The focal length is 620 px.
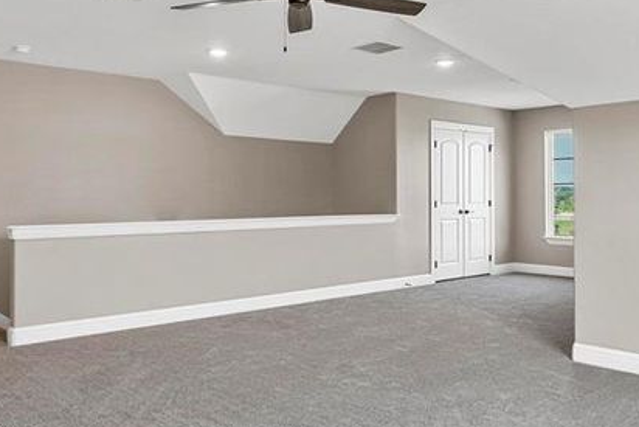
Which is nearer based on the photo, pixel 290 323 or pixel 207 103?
pixel 290 323

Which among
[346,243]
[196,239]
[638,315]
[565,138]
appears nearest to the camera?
[638,315]

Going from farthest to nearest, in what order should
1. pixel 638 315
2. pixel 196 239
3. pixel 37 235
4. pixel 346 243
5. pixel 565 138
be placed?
pixel 565 138
pixel 346 243
pixel 196 239
pixel 37 235
pixel 638 315

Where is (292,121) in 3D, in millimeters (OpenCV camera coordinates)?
(-324, -1174, 7925)

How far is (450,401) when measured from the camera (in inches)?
143

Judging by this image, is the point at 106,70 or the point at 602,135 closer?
the point at 602,135

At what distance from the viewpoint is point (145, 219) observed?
23.0 feet

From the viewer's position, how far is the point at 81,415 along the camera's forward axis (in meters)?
3.49

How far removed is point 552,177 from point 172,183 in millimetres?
5334

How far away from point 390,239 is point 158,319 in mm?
3111

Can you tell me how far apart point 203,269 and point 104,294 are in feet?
3.19

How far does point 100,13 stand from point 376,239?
4200mm

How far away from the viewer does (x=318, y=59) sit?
5.85 metres

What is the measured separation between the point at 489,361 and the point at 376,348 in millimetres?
881

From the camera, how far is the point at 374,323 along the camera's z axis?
18.8 feet

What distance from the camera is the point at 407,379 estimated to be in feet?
13.3

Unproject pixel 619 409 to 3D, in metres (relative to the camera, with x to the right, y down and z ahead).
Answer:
(1.69, 1.09, 3.43)

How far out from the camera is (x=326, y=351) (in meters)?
4.79

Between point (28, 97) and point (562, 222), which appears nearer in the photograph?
point (28, 97)

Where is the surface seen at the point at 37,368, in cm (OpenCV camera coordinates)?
(-191, 105, 440)

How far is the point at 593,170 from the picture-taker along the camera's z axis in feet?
14.3

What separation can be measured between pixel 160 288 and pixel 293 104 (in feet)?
9.65

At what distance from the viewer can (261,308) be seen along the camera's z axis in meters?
6.43
